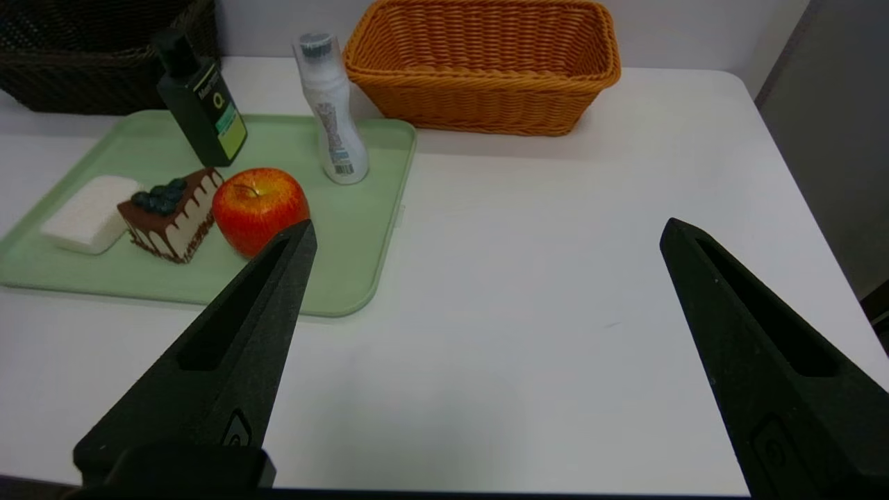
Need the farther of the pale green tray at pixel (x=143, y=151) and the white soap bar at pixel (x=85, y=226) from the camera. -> My answer is the pale green tray.
